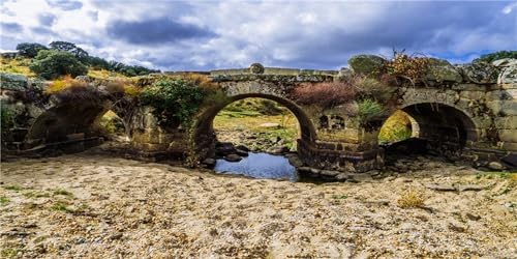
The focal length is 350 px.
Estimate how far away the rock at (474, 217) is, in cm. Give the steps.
Edges: (465, 214), (481, 218)
Physical size ≈ 32.2 cm
Apparent size = √((481 - 465)² + (218 - 214)²) = 16 px
Distance = focal length × physical size / apparent size = 350 × 32.2 / 16 = 704.4 cm
